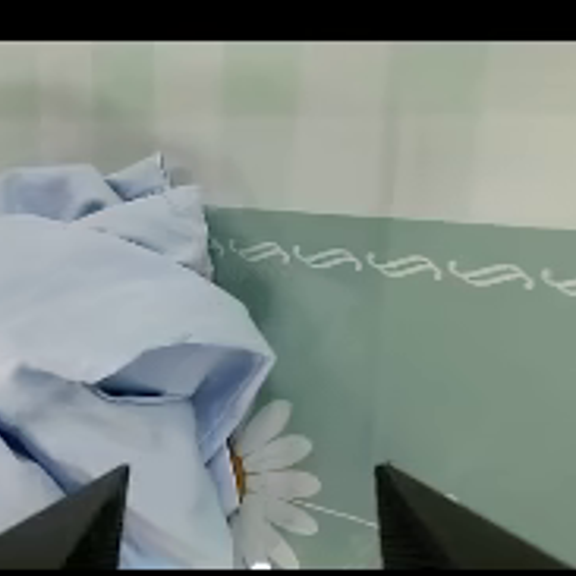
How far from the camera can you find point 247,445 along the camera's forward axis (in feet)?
1.155

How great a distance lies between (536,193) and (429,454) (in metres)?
0.114

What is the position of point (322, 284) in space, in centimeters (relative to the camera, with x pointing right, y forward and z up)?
(1.5, 32.5, 0.1)

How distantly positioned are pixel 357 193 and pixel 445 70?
0.191ft

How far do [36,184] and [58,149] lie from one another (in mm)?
67

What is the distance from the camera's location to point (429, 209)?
29.9cm

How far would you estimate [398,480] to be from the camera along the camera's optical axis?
0.594 ft

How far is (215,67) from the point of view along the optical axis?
342mm

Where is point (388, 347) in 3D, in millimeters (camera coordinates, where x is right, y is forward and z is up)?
(43, 312, -26)

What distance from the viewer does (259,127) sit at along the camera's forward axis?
0.334 m

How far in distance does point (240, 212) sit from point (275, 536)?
160 millimetres

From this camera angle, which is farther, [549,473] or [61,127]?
[61,127]

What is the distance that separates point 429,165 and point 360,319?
2.77 inches

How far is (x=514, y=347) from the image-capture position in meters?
0.287

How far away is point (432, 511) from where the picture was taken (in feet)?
0.520

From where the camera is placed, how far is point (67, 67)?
38.6 centimetres

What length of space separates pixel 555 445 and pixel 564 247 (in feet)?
0.250

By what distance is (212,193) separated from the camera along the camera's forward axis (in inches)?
13.78

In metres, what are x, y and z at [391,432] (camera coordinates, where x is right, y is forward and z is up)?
(0.045, 0.315, -0.063)
